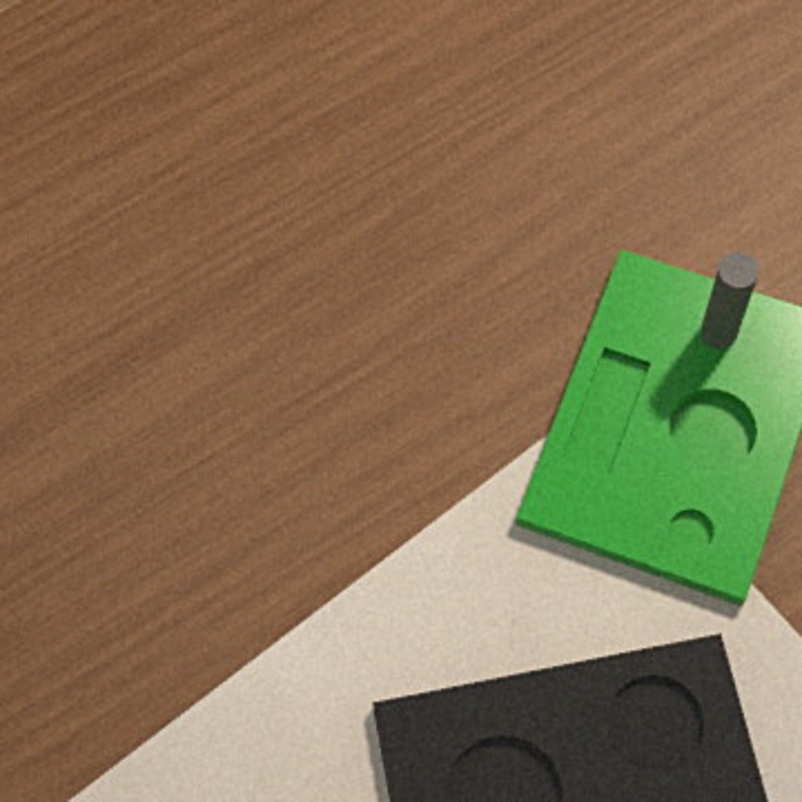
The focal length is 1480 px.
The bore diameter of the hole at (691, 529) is 0.017 m.
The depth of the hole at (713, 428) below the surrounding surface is 0.007 m.
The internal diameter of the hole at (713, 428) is 0.034 m.
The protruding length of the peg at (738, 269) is 0.053 m.
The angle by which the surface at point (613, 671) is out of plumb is 89°.
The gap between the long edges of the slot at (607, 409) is 0.020 m.
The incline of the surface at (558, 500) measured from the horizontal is 0°.
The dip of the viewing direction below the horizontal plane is 67°.
